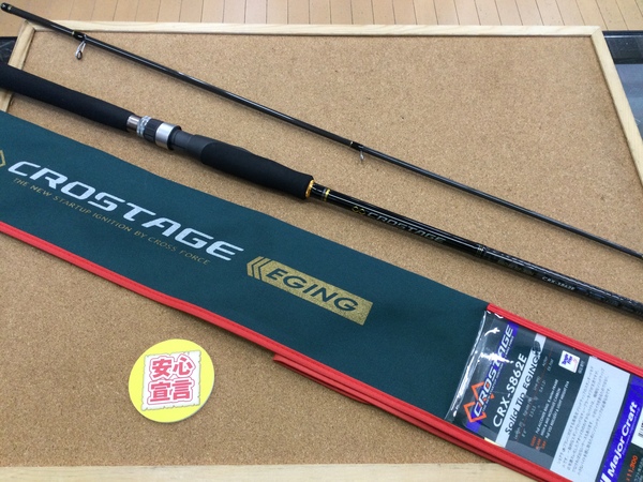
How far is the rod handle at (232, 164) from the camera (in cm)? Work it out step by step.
Edge pixels: (170, 137), (309, 188)
Physical size ≈ 12.7 cm
Size in pixels = sqrt((309 - 170)^2 + (188 - 137)^2) = 148 px
Focal length ≈ 580 px
Depth = focal length * physical size / size in pixels = 580 * 12.7 / 148 = 49.8 cm
